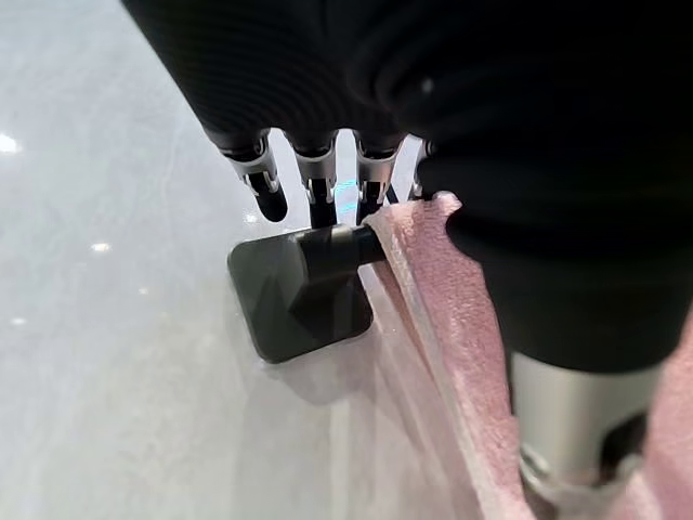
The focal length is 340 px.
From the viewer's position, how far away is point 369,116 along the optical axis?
7.8cm

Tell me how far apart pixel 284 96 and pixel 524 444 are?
0.10 metres

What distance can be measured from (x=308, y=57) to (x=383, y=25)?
0.063 ft

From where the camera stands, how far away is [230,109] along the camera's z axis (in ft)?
0.25

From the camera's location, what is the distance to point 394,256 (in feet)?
0.48

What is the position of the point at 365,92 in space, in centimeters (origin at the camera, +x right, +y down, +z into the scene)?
(0.2, -3.5, 6.3)

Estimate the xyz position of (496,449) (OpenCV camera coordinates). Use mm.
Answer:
(56, 66, 131)

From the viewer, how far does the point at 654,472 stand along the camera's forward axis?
15.6 centimetres

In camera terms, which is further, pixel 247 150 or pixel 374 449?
pixel 374 449

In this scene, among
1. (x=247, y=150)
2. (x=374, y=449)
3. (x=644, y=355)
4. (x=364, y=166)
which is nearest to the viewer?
(x=644, y=355)

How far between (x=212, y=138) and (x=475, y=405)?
0.13 m

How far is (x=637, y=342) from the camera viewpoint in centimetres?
5.7

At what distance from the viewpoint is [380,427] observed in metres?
0.17

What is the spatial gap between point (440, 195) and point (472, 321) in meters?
0.06

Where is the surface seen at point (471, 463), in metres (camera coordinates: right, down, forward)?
(0.047, 0.073, 0.133)

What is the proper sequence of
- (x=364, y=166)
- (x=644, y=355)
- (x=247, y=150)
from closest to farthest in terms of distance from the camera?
(x=644, y=355) → (x=247, y=150) → (x=364, y=166)

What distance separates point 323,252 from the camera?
0.15 metres

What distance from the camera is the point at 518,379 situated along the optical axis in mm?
75

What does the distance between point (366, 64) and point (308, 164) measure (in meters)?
0.08

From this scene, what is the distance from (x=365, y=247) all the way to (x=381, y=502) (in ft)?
0.39

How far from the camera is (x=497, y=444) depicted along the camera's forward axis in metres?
0.13

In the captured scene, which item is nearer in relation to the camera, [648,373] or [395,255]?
[648,373]

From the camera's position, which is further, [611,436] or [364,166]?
[364,166]
